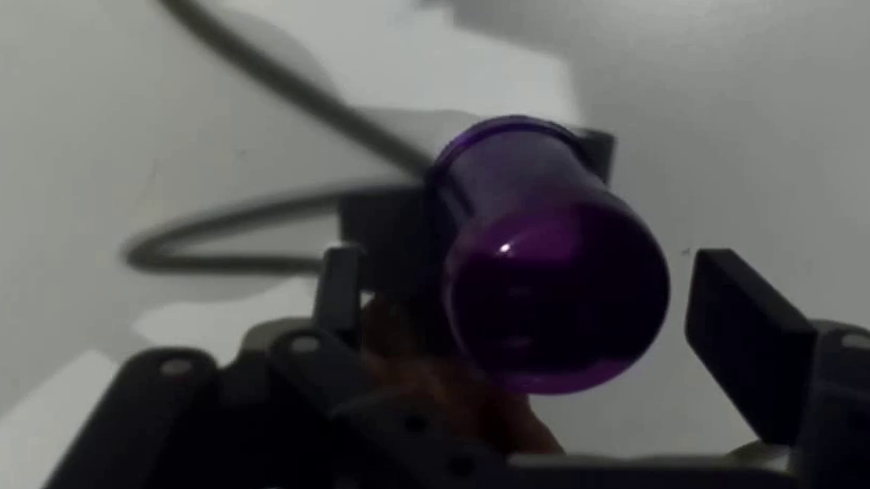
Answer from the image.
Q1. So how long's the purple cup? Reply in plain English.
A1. The longest measurement of the purple cup is around 71 millimetres.

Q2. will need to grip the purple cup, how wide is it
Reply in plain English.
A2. The purple cup is roughly 43 millimetres across.

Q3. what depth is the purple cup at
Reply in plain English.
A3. Seen from the camera, the purple cup lies at a depth of 155 millimetres.

